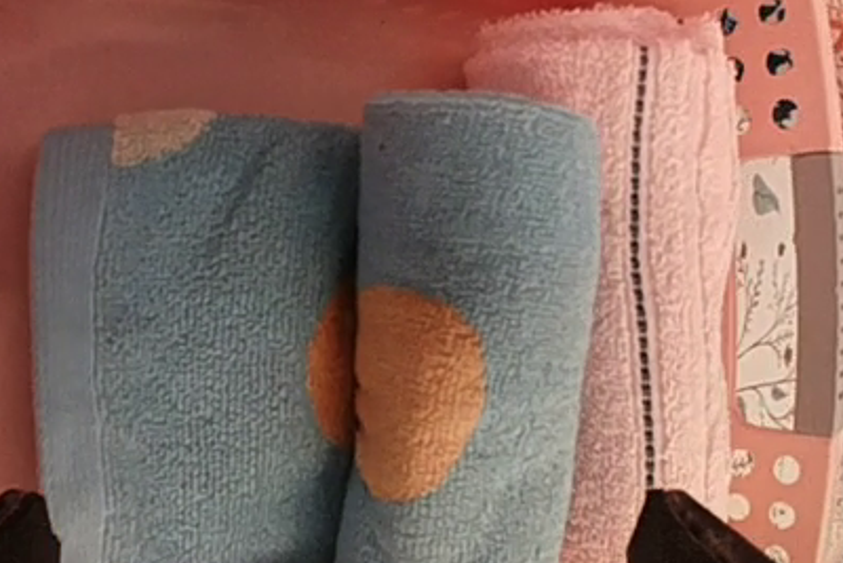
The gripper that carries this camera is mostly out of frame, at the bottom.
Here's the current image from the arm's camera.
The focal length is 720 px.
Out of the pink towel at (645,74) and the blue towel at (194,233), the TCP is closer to the blue towel.
